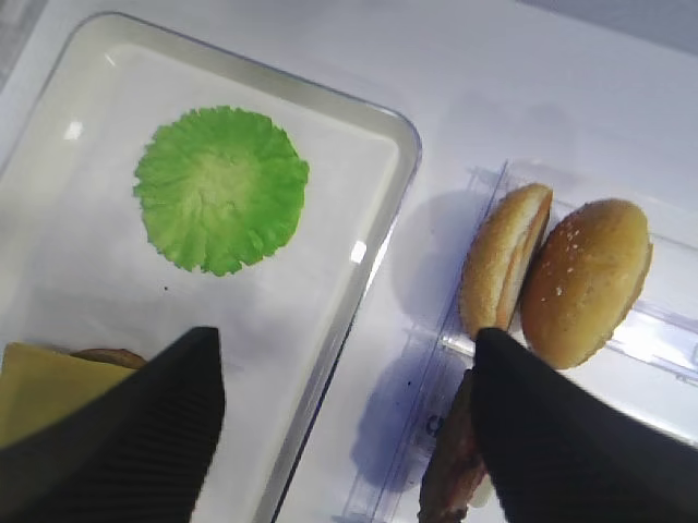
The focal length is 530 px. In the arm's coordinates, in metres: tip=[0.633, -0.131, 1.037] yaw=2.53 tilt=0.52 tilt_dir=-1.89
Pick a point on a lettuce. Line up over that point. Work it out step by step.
Lettuce: pixel (221, 174)
Where the gripper would land: (405, 325)
Error right in the picture: about -0.124 m
Error up in the picture: about 0.101 m
Picture right, in the arm's axes = (cos(yaw), sin(yaw)) = (cos(2.53), sin(2.53)) = (-0.819, 0.574)
Picture up, in the arm's axes = (-sin(yaw), cos(yaw)) = (-0.574, -0.819)
Move = error right * picture right + error up * picture up = -0.124 * (-0.819, 0.574) + 0.101 * (-0.574, -0.819) = (0.044, -0.154) m
New position = tip + move = (0.633, -0.131) + (0.044, -0.154) = (0.677, -0.285) m
Length of the move = sqrt(0.044^2 + (-0.154)^2) = 0.160 m
Lined up already (within 0.02 m)? 0.160 >= 0.02, so no
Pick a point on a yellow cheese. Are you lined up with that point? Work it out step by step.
Yellow cheese: pixel (47, 384)
Where the gripper would land: (405, 325)
Error right in the picture: about -0.205 m
Error up in the picture: about -0.034 m
Picture right, in the arm's axes = (cos(yaw), sin(yaw)) = (cos(2.53), sin(2.53)) = (-0.819, 0.574)
Picture up, in the arm's axes = (-sin(yaw), cos(yaw)) = (-0.574, -0.819)
Move = error right * picture right + error up * picture up = -0.205 * (-0.819, 0.574) + (-0.034) * (-0.574, -0.819) = (0.187, -0.090) m
New position = tip + move = (0.633, -0.131) + (0.187, -0.090) = (0.820, -0.221) m
Length of the move = sqrt(0.187^2 + (-0.090)^2) = 0.208 m
Lined up (within 0.02 m)? 0.208 >= 0.02, so no
